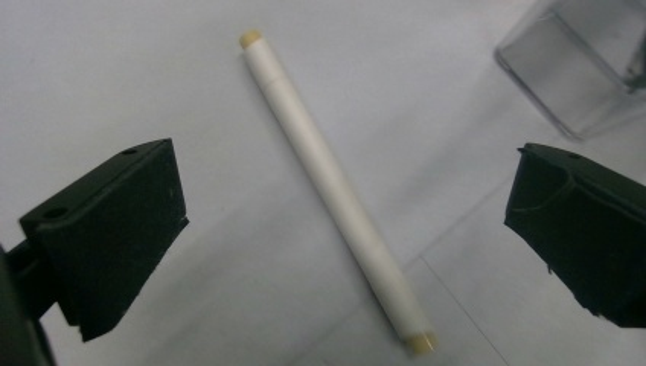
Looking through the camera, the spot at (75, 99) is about 14 cm away.
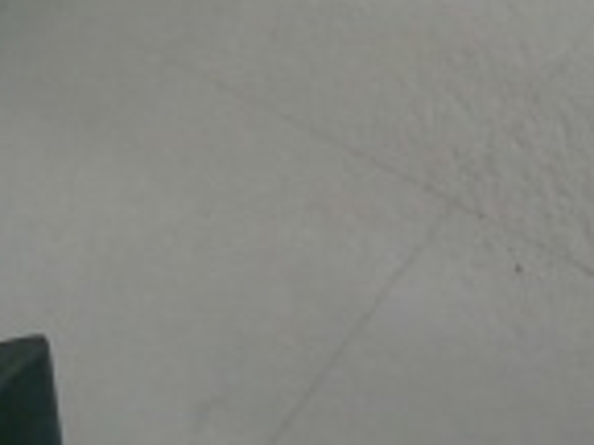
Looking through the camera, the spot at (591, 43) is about 23 cm away.
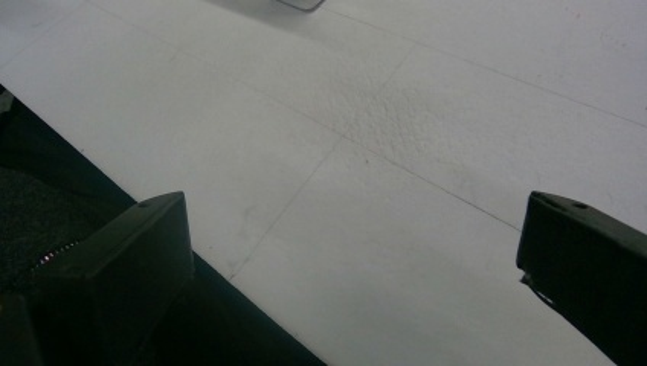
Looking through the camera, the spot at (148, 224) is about 7 cm away.
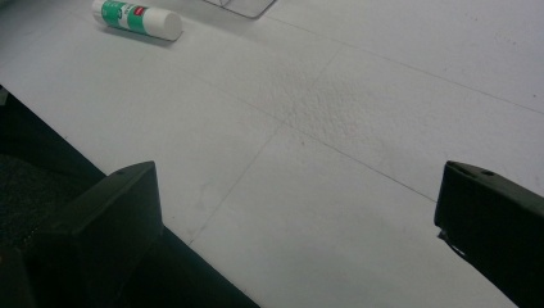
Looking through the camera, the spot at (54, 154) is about 24 cm away.
